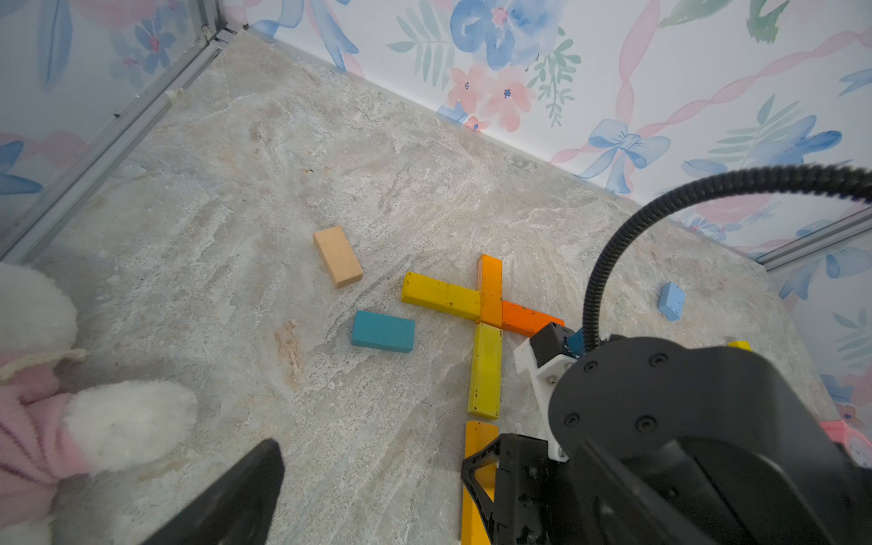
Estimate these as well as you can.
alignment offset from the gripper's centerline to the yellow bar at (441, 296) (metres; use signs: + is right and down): +0.013, +0.081
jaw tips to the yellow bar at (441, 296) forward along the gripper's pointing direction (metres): 0.226
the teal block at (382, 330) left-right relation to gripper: left
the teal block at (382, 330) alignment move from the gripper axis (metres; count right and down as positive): -0.046, +0.088
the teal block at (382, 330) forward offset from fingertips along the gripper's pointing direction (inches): 7.0
